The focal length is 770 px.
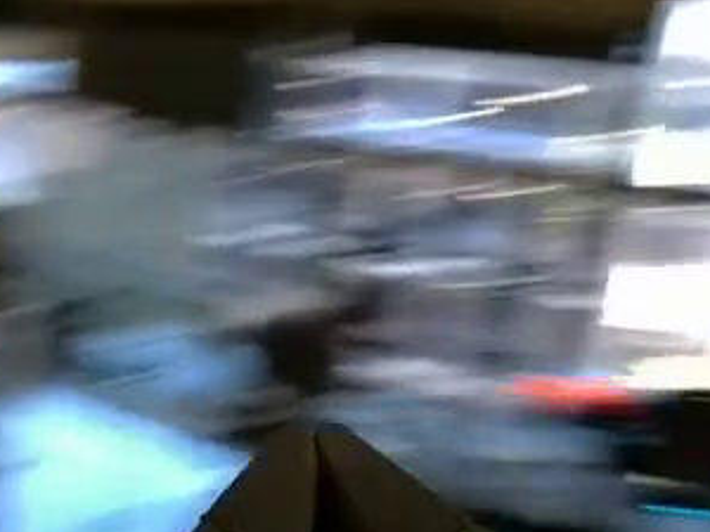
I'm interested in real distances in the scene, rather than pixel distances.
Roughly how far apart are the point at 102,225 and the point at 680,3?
94.22 inches

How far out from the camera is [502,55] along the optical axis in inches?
121.12

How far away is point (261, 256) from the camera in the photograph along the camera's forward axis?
3.247m

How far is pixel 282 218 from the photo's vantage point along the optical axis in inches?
128.05

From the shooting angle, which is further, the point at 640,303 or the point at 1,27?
the point at 1,27

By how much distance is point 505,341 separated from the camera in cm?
299.6

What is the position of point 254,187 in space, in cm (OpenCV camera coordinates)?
(-43.7, -32.9, 328.9)

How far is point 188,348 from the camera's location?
3.233m

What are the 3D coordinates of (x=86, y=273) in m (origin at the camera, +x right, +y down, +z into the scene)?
(-1.216, 0.029, 3.349)

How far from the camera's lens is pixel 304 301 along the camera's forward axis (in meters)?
3.186

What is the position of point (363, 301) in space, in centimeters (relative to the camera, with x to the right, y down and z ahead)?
(2.3, 14.8, 313.4)

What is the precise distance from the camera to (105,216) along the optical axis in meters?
3.377

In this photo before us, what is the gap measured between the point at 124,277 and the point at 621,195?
202.3 cm

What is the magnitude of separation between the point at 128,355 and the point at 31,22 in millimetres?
1643

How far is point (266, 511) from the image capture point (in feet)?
0.251

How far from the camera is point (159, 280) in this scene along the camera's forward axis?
3302mm

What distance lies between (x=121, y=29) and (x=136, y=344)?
1420 millimetres

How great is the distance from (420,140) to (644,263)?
3.091 ft

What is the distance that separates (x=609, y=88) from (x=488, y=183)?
0.519m
